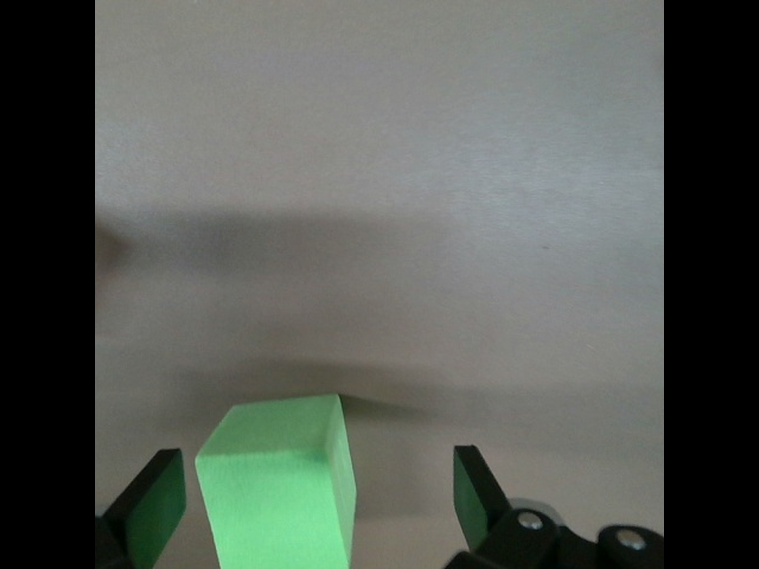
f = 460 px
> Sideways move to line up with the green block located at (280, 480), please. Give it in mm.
16 millimetres to the left, more or less.
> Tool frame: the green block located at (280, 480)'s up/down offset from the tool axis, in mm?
Nudge it 15 millimetres down.
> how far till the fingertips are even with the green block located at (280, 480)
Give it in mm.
Something like 7 millimetres.
